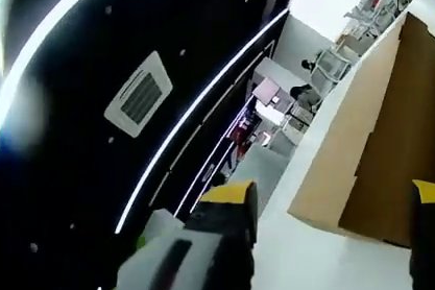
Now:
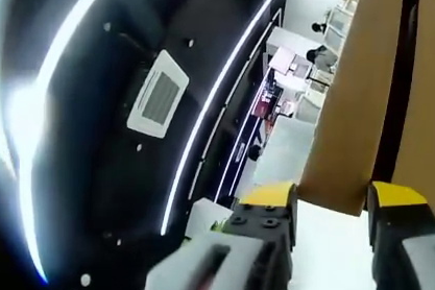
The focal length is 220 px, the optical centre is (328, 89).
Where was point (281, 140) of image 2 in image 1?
[251, 168]
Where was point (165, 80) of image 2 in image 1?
[150, 82]
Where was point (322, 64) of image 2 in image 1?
[305, 102]
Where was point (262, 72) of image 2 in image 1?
[244, 98]
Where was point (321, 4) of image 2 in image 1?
[314, 44]
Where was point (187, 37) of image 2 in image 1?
[180, 45]
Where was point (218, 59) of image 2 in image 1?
[204, 76]
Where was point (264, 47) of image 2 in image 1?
[251, 74]
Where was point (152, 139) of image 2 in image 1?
[125, 136]
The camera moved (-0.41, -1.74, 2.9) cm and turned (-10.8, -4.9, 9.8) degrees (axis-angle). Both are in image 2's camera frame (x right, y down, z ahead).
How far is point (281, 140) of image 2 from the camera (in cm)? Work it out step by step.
In image 1: (251, 168)
Lens distortion: too large to triangulate
Depth ≈ 124.5 cm
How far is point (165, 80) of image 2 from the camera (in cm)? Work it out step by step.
In image 1: (150, 82)
Lens distortion: too large to triangulate
Depth ≈ 207.9 cm
